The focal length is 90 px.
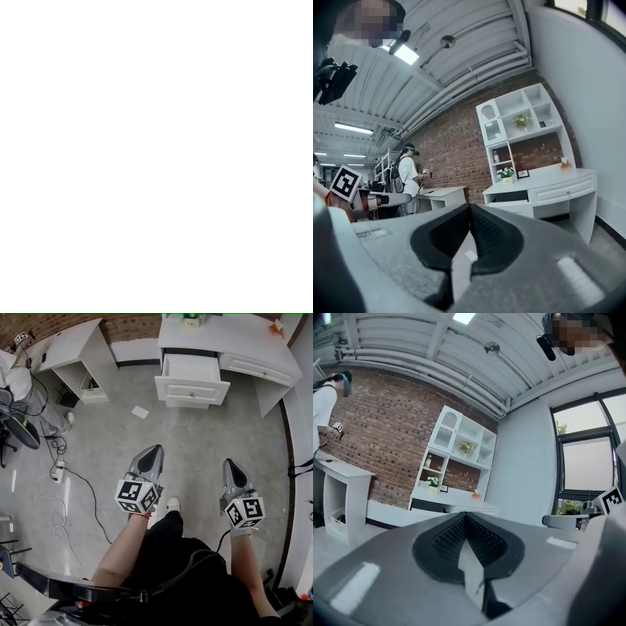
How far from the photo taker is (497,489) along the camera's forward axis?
166.4 centimetres

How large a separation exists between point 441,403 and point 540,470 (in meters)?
1.954

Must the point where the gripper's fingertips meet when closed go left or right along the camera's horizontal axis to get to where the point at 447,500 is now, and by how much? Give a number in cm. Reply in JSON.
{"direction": "left", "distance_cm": 22.3}

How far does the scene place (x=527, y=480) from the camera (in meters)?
1.266

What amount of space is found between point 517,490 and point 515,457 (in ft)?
1.982

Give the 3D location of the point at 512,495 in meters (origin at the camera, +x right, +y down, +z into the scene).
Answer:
(0.691, 0.407, 1.388)

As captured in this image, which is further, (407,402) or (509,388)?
(509,388)

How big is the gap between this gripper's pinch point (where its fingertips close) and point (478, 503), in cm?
113.7

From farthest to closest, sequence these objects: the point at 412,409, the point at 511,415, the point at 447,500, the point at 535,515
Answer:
the point at 511,415 → the point at 412,409 → the point at 535,515 → the point at 447,500

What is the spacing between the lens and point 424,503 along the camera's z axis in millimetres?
971

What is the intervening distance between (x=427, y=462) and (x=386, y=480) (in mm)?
654

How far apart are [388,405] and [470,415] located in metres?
1.500

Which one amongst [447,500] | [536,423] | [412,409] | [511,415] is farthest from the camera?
[511,415]

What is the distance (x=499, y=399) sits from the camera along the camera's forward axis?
1.803m

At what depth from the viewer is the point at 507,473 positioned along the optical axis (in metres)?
1.579

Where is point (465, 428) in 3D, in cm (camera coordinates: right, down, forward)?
(-7.6, -71.7, 151.5)

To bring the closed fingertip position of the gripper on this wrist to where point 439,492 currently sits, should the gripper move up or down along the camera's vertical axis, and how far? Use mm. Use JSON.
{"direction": "down", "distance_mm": 250}

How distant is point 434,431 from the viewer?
3.425 feet

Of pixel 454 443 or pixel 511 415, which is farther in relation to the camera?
pixel 511 415

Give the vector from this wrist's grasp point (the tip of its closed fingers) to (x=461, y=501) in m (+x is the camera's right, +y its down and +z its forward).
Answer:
(-0.094, 0.309, 0.889)

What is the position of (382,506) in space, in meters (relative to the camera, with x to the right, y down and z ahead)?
(-1.194, 0.522, 0.928)

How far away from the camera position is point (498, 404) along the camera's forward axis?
4.993 ft

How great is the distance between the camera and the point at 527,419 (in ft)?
4.898

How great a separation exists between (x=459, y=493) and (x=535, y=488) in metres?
1.134

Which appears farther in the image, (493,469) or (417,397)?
(493,469)

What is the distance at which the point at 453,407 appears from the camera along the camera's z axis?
1.530m

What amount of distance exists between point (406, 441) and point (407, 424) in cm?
27.4
